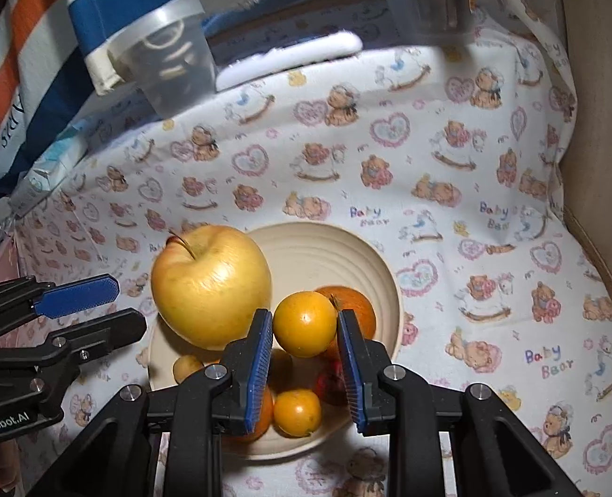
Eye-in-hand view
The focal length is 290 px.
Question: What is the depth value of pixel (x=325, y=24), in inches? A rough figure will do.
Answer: 11 in

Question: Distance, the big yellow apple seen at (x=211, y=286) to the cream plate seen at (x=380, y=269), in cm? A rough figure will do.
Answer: 11 cm

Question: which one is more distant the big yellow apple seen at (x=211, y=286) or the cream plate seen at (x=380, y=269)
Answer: the cream plate

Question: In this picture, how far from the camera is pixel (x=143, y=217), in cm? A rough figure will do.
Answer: 32 cm

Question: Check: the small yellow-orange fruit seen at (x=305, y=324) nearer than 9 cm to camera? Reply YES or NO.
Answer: NO

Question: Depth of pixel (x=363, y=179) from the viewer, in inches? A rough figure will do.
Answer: 10 in

